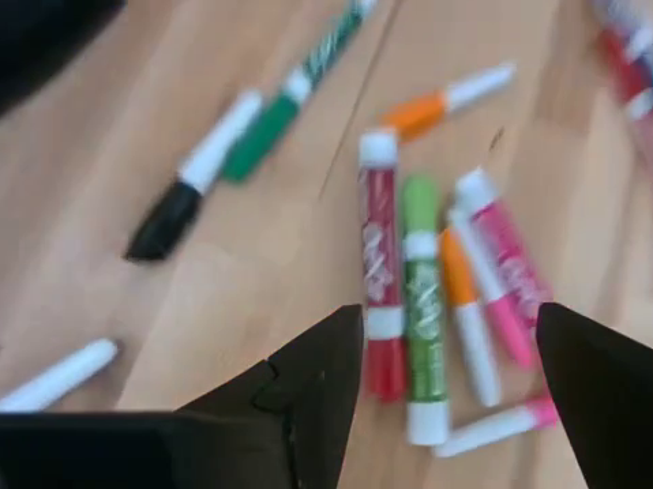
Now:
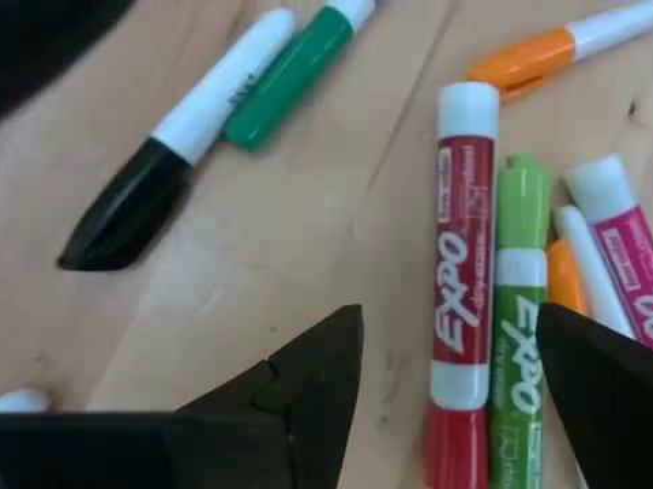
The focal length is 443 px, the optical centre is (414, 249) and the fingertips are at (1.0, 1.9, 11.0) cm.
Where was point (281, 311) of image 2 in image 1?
[263, 283]
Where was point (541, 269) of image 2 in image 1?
[434, 248]
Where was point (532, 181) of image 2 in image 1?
[422, 191]
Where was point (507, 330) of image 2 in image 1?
[411, 287]
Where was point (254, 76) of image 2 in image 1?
[238, 137]
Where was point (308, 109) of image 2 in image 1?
[274, 155]
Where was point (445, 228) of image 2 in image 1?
[365, 224]
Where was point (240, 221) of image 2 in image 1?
[233, 228]
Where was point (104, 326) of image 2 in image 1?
[150, 297]
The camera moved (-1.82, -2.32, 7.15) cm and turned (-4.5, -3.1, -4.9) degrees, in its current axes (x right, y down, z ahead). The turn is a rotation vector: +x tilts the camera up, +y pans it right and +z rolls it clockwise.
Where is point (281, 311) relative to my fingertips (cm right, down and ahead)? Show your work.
Same point in image 1: (263, 283)
Lens distortion: small
Corrected for the turn = (263, 283) rotated by (4.5, 3.1, 4.9) degrees = (289, 236)
Disparity in y = 236 - 311 = -75 px
Pixels from centre = 236 - 249 = -13 px
Depth = (focal length * move down - pixels from centre * move ahead) / disparity = (443 * (-2.32) - (-13) * 7.15) / (-75) = (-1027.76 - (-92.95)) / (-75) = -934.81 / (-75) = 12.5 cm
Right of the camera = (x - centre x) * depth / focal length = (281 - 414) * 12.5 / 443 = -3.8 cm
Down from the camera = (y - centre y) * depth / focal length = (311 - 249) * 12.5 / 443 = 1.7 cm
Offset = (right, down, depth) - fingertips = (-3.8, 1.7, 12.5) - (1.0, 1.9, 11.0) = (-4.8, -0.2, 1.5) cm
Is that point where the fingertips would close? maybe
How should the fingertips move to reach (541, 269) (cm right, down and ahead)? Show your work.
Same point in image 1: (434, 248)
Lens distortion: small
Corrected for the turn = (434, 248) rotated by (4.5, 3.1, 4.9) degrees = (460, 216)
Disparity in x = 460 - 541 = -81 px
Pixels from centre = 460 - 414 = 46 px
Depth = (focal length * move right - pixels from centre * move ahead) / disparity = (443 * (-1.82) - 46 * 7.15) / (-81) = (-806.26 - 328.9) / (-81) = -1135.16 / (-81) = 14.0 cm
Right of the camera = (x - centre x) * depth / focal length = (541 - 414) * 14.0 / 443 = 4.0 cm
Down from the camera = (y - centre y) * depth / focal length = (269 - 249) * 14.0 / 443 = 0.6 cm
Offset = (right, down, depth) - fingertips = (4.0, 0.6, 14.0) - (1.0, 1.9, 11.0) = (3.0, -1.3, 3.0) cm
Is that point where the fingertips would close? no
